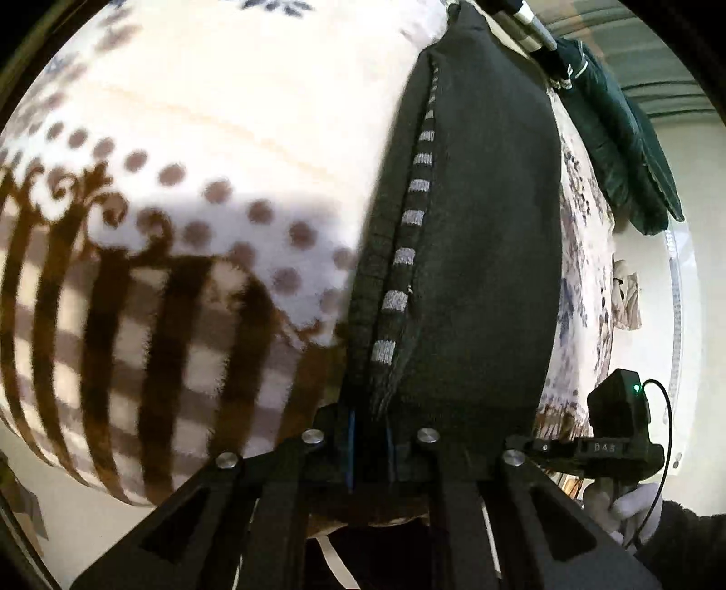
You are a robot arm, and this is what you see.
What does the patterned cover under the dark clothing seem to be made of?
It seems to be made of a soft, plush fabric, like a fleece blanket.

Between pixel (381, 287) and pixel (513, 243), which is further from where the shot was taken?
Of pixel (513, 243) and pixel (381, 287), the more distant from the viewpoint is pixel (513, 243).

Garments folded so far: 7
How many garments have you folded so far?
7 garments

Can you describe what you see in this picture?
I see a dark folded garment with a grey-striped strip lying on a patterned plush cover, with black gripper parts in front of it and a gloved hand near a black device on the right.

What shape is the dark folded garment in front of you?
It is folded into a long, narrow, roughly rectangular strip.

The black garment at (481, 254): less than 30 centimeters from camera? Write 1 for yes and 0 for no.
1

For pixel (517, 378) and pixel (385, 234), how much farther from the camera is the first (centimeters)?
Behind pixel (385, 234), at a greater camera distance, sits pixel (517, 378), by 4.8 centimeters.

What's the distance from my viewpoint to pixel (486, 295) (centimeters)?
The distance from the camera to pixel (486, 295) is 17.9 centimeters.

